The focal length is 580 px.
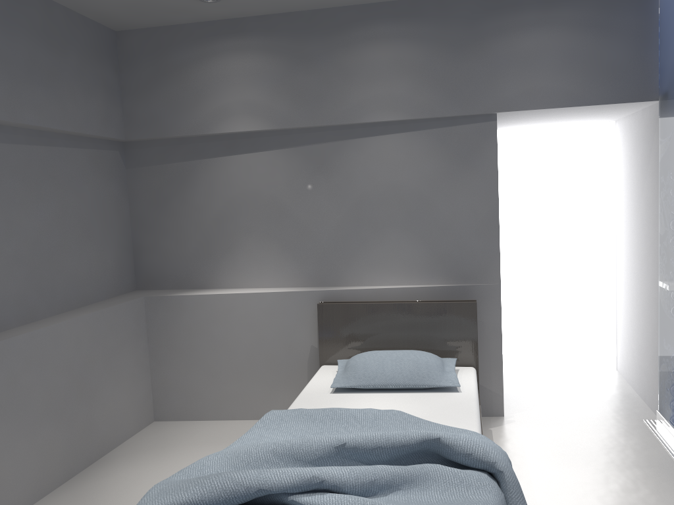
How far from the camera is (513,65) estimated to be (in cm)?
364

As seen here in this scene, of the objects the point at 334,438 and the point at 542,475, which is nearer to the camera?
the point at 334,438

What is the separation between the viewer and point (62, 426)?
3277 millimetres

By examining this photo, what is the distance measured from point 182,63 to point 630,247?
3457 millimetres

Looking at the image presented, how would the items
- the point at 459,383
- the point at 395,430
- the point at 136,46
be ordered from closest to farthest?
the point at 395,430
the point at 459,383
the point at 136,46

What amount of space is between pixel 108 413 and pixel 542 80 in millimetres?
3411

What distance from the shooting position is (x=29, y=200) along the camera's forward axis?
10.9ft

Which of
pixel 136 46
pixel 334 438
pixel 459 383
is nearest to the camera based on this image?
pixel 334 438

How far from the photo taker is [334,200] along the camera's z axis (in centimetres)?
399

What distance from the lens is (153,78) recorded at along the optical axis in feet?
13.3

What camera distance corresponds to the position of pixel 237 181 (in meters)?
4.12

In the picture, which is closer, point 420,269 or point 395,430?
point 395,430

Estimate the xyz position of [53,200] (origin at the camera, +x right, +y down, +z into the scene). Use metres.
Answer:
(-1.71, -0.32, 3.52)

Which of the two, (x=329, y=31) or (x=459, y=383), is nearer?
(x=459, y=383)

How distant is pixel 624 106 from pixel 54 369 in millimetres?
3759

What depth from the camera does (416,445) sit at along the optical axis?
224 cm

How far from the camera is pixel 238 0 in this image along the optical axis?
359 cm

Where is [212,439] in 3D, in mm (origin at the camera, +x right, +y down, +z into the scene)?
(-807, 1211, 3776)

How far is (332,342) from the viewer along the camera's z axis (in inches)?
152

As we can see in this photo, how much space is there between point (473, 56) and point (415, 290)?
5.07ft

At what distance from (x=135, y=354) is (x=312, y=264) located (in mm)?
1345

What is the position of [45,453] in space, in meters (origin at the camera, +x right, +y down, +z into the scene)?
(-1.57, 1.08, 3.14)

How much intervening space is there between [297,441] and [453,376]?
50.0 inches
